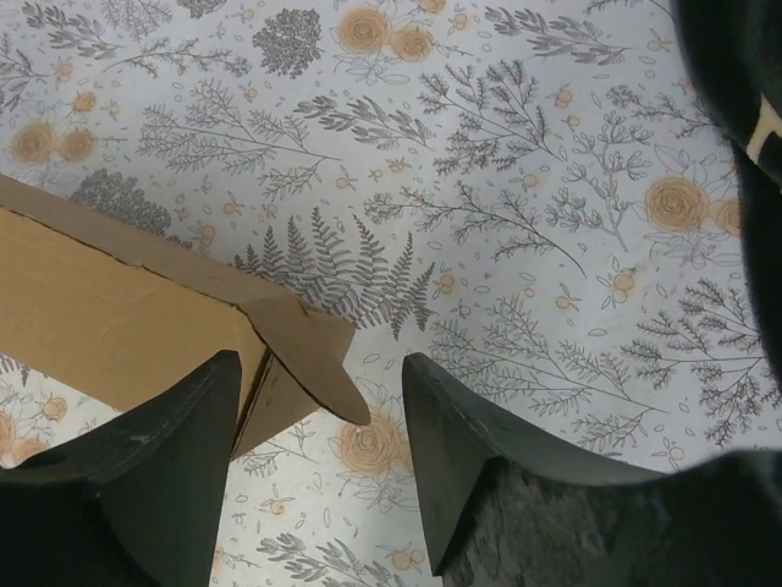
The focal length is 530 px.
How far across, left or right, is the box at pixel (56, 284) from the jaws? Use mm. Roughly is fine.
104 to the left
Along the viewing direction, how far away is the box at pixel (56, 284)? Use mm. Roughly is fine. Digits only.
207
